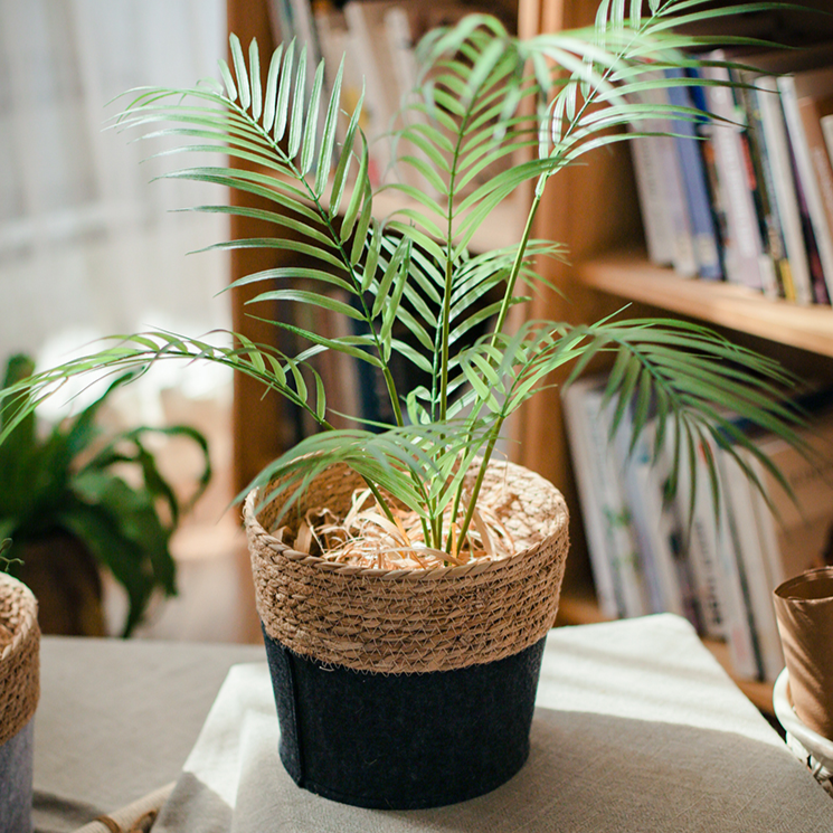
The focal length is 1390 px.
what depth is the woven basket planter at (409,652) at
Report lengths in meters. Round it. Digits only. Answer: 0.84
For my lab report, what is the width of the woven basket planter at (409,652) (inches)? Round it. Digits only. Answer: 9
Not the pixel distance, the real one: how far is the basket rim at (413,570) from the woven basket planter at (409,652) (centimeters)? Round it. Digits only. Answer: 6
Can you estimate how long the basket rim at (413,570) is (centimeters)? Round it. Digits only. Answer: 19
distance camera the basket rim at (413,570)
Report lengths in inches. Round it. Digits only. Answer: 32
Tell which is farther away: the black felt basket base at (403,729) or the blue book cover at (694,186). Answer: blue book cover
